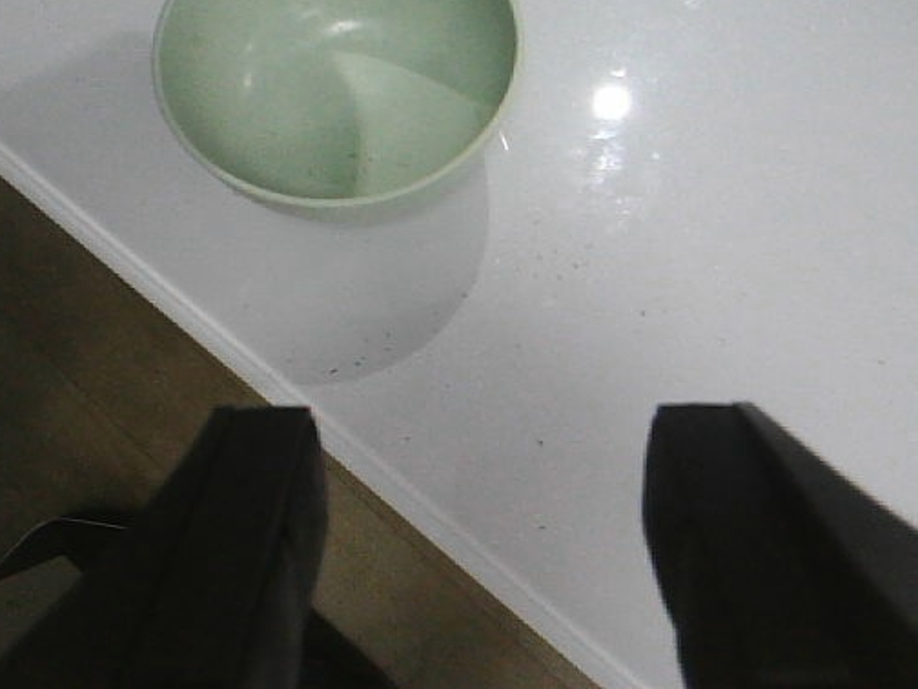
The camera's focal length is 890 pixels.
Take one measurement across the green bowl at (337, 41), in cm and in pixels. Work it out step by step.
Actual size ≈ 13.0 cm
Opposite edges: (155, 53), (516, 53)
Size in the image = 516 - 155 = 361 px
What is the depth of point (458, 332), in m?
0.34
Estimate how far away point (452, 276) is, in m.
0.35
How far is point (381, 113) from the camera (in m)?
0.38
